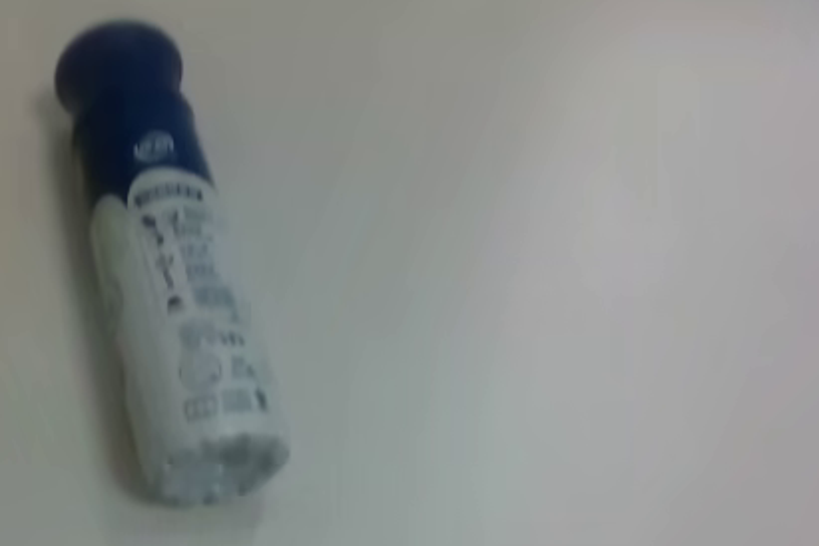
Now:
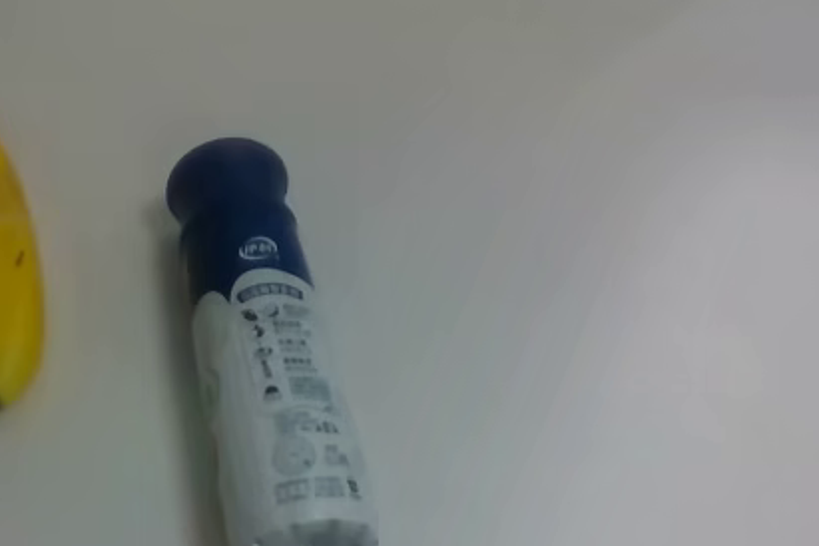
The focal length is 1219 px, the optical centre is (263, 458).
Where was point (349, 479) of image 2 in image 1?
[257, 391]
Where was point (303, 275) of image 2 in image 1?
[203, 173]
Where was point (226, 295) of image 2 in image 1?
[123, 198]
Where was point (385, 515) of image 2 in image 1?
[296, 424]
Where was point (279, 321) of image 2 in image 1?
[180, 226]
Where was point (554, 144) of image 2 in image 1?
[464, 15]
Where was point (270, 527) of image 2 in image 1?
[180, 445]
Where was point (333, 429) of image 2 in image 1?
[239, 340]
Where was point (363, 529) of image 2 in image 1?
[274, 441]
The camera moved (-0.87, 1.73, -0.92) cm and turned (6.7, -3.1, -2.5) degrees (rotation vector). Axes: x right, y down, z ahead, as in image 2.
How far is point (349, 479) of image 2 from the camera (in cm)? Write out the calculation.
In image 1: (257, 391)
Lens distortion: small
Without the rotation = (257, 391) rotated by (-6.7, 3.1, 2.5) degrees = (323, 535)
Parallax in y = 535 - 479 = 56 px
Pixels from centre = 535 - 458 = 77 px
Depth = (focal length · move down - pixels from centre · move ahead) / parallax = (1219 · 1.73 - 77 · (-0.92)) / 56 = (2108.87 - (-70.84)) / 56 = 2179.71 / 56 = 38.9 cm
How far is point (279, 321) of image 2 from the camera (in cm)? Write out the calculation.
In image 1: (180, 226)
Lens distortion: small
Without the rotation = (180, 226) rotated by (-6.7, 3.1, 2.5) degrees = (254, 370)
Parallax in y = 370 - 321 = 49 px
Pixels from centre = 370 - 458 = -88 px
Depth = (focal length · move down - pixels from centre · move ahead) / parallax = (1219 · 1.73 - (-88) · (-0.92)) / 49 = (2108.87 - 80.96) / 49 = 2027.91 / 49 = 41.4 cm
